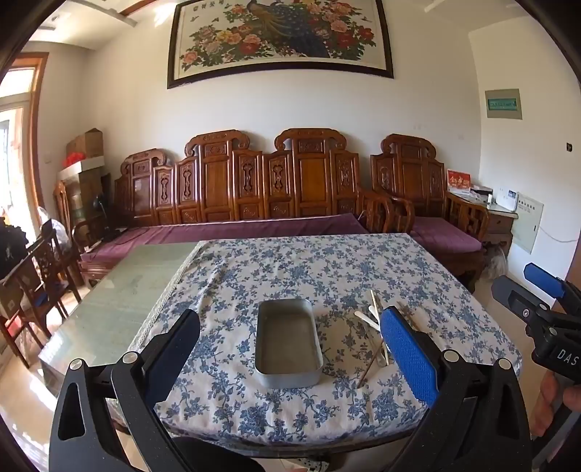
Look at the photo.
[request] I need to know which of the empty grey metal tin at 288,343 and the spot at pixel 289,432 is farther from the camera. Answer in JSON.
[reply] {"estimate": "empty grey metal tin at 288,343"}
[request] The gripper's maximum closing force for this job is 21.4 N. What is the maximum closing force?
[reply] The maximum closing force is 21.4 N.
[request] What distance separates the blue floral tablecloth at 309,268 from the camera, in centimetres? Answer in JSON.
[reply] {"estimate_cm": 75.0}
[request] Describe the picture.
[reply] A gripper's black and blue fingers reach toward a table with a floral cloth, an empty grey tray and a few slender items, with carved wooden seats and a framed bird-and-flower picture behind.
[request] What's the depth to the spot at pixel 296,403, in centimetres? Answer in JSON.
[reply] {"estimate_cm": 32.7}
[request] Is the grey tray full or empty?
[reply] The grey tray is empty.
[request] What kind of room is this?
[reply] It looks like a living room with carved wooden seating and a big table.
